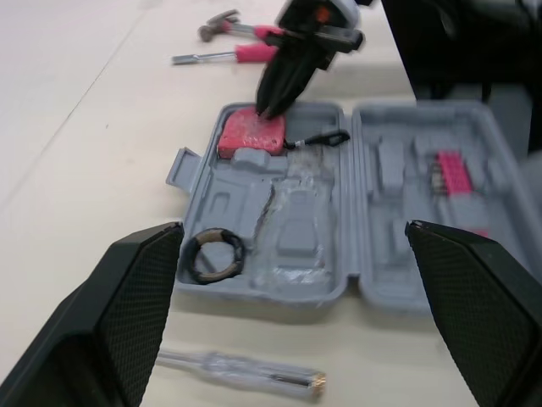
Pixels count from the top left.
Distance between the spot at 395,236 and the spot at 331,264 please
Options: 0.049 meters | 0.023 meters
0.049 meters
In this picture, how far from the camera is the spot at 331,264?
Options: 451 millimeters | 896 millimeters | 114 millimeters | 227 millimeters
227 millimeters
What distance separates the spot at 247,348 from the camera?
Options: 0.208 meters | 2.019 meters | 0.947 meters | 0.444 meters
0.208 meters
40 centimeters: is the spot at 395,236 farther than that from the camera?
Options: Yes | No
No
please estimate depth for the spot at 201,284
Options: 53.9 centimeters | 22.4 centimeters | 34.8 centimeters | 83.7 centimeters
22.4 centimeters
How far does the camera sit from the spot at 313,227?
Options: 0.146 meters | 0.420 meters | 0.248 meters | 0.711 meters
0.248 meters
